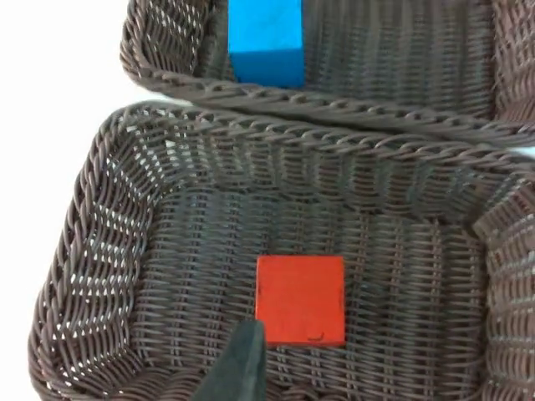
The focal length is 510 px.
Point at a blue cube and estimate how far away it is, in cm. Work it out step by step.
Location: (266, 38)
Opposite edges: (227, 43), (303, 43)
Span in pixels = 303 - 227 = 76 px
Physical span ~ 5.0 cm
Depth = focal length * physical span / span in pixels = 510 * 5.0 / 76 = 33.6 cm
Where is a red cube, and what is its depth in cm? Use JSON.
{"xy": [301, 299], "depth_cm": 28.7}
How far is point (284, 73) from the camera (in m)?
0.361
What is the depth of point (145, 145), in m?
0.339
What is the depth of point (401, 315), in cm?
33.1
